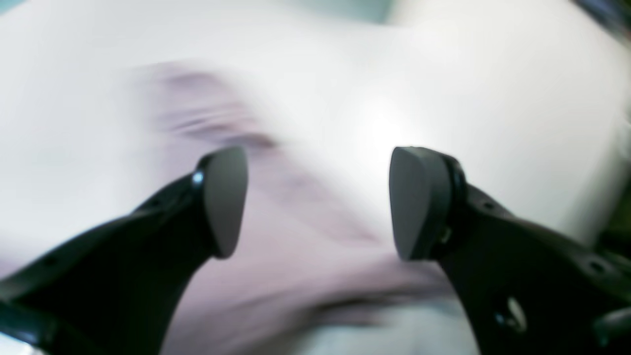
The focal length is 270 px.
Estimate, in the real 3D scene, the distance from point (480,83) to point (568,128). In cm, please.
13.6 centimeters.

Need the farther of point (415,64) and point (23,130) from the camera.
Point (415,64).

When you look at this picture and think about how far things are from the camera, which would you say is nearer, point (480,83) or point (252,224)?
Point (252,224).

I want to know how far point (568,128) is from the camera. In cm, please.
37.3 centimeters.

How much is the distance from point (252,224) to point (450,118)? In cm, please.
28.5 centimeters.

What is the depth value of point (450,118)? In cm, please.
35.3 centimeters.

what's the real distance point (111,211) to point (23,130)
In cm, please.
12.4 centimeters.

